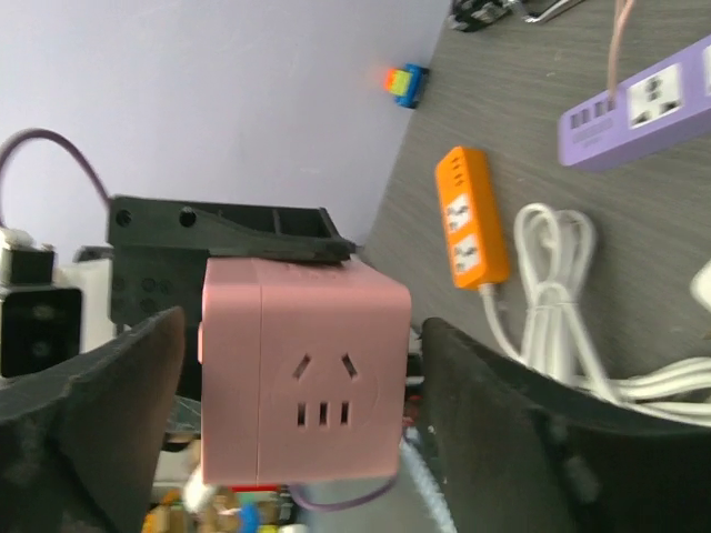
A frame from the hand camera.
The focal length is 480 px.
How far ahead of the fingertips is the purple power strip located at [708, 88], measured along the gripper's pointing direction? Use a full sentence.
The purple power strip located at [708, 88] lies ahead of the gripper tips, along the gripper axis, by 0.191m.

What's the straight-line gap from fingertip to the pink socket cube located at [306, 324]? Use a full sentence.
The gap between the jaw tips and the pink socket cube located at [306, 324] is about 0.017m.

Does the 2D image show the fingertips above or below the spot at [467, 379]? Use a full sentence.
The fingertips appear above the spot at [467, 379] in the 2D image.

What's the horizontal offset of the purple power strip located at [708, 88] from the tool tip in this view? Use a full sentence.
The lateral move that lines the hand up with the purple power strip located at [708, 88] is 0.248m right.

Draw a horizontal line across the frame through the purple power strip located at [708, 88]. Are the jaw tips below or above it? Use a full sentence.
In the frame, the jaw tips are below the purple power strip located at [708, 88].

